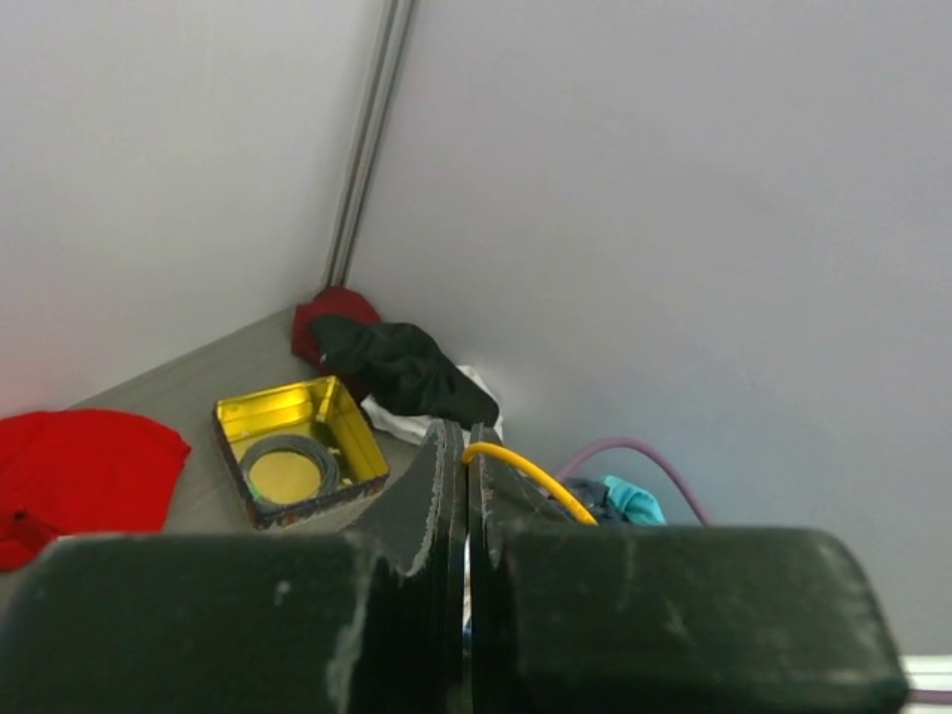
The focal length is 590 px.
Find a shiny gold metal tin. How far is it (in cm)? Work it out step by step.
Location: (319, 409)
Edge pixels: (230, 471), (364, 422)
Span in pixels = √((364 − 230)² + (471 − 422)²) = 143 px
True span ≈ 17.9 cm
Depth = focal length × true span ÷ span in pixels = 590 × 17.9 ÷ 143 = 73.9 cm
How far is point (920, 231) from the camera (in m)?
0.525
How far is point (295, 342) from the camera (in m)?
0.874
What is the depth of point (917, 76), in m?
0.486
